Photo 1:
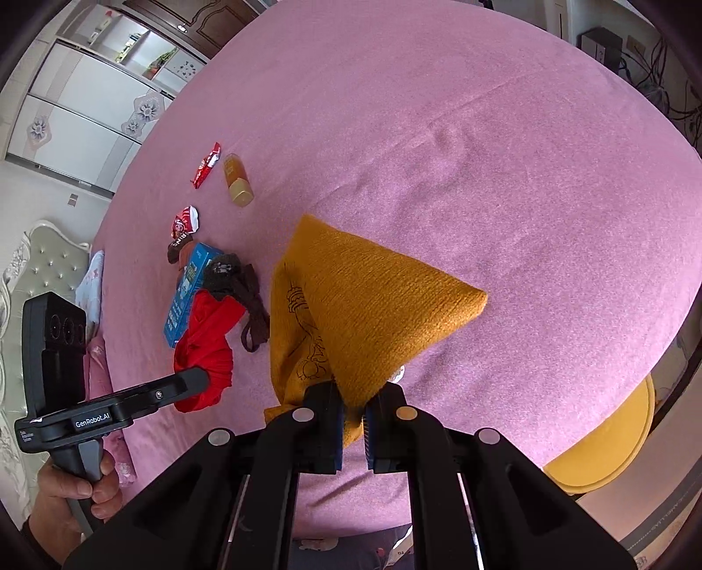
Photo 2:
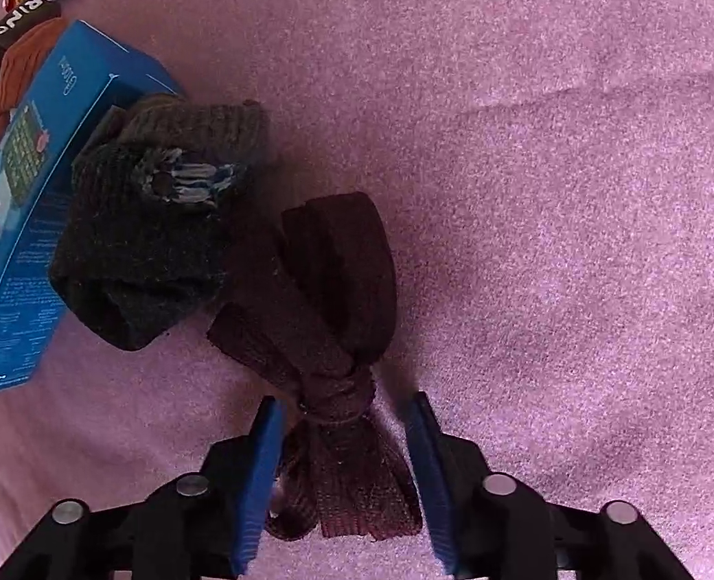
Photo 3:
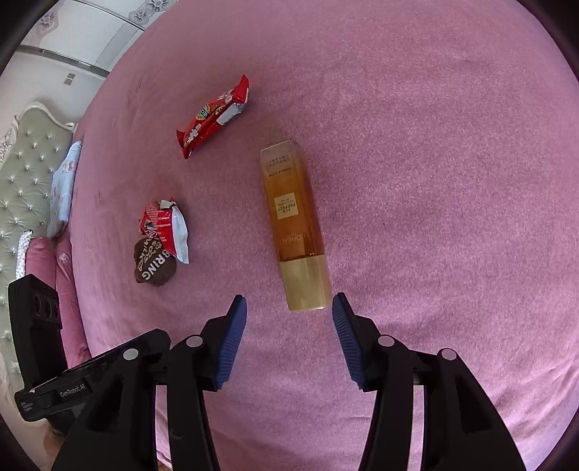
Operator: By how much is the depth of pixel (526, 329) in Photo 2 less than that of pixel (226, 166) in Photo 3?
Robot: 9.5 cm
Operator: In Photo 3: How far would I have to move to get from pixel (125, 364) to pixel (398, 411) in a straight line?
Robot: 9.2 cm
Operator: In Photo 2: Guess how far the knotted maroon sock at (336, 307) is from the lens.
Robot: 10.2 cm
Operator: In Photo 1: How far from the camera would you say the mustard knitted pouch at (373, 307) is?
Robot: 9.2 cm
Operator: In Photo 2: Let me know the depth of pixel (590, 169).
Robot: 9.9 cm
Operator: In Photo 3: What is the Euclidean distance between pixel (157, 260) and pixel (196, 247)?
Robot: 5.3 cm
